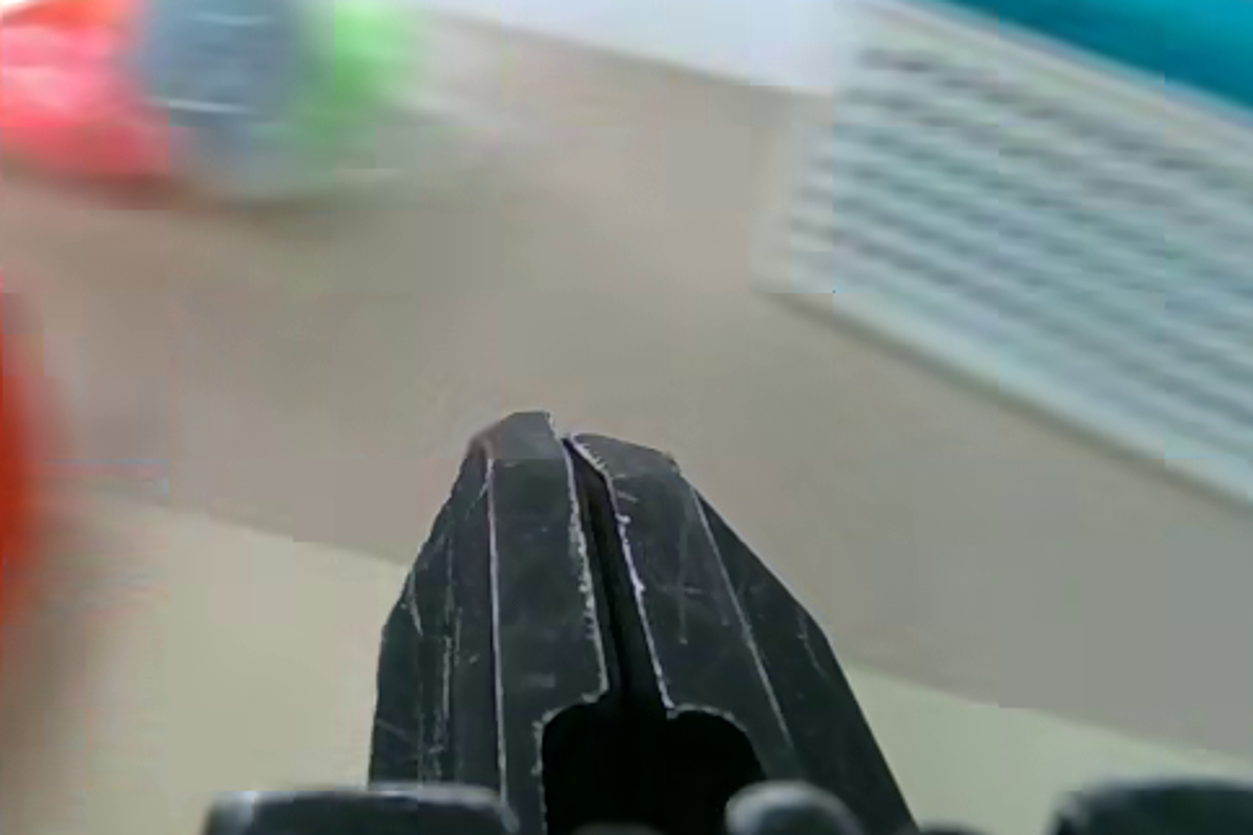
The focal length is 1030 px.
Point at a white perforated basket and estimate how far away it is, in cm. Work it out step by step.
Pixel: (1075, 229)
Edge pixels: (1031, 401), (1171, 91)
Size in pixels = sqrt((1171 - 1031)^2 + (401 - 91)^2) = 340 px
True size: about 10.3 cm
Depth = focal length * true size / size in pixels = 1030 * 10.3 / 340 = 31.2 cm
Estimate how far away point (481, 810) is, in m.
0.06
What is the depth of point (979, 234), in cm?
32.0
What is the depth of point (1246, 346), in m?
0.30
